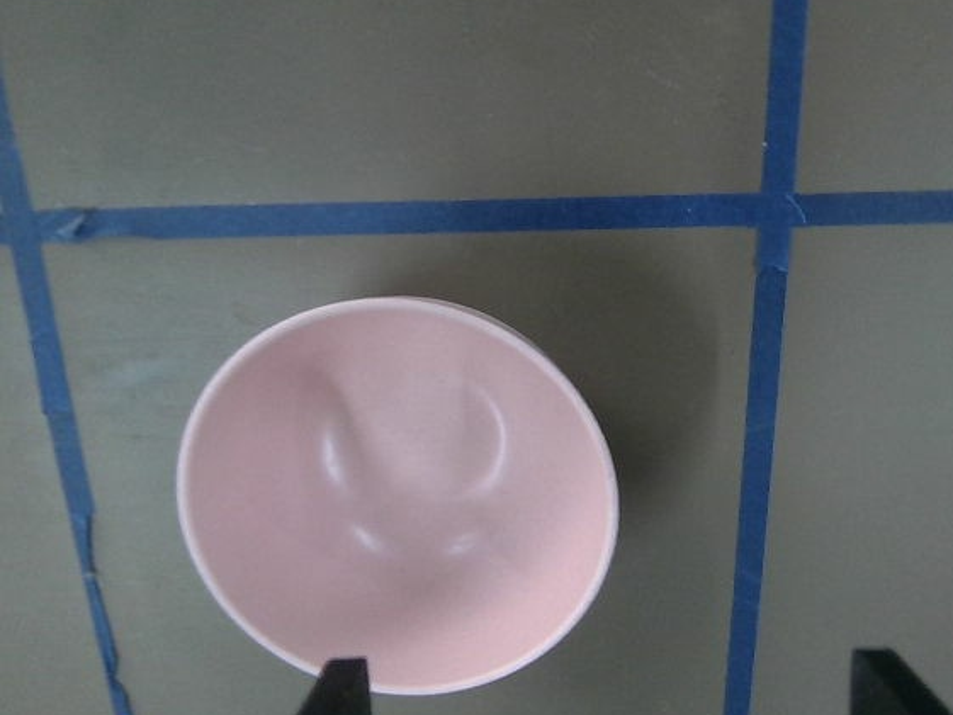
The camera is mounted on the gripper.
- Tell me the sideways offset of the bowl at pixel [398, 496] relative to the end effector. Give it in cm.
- In the left-right direction, the bowl at pixel [398, 496] is displaced from the claw by 6.3 centimetres left.
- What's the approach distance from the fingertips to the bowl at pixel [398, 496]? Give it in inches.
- Counting only the direction the gripper points, the bowl at pixel [398, 496] is ahead of the jaw tips by 4.2 inches.
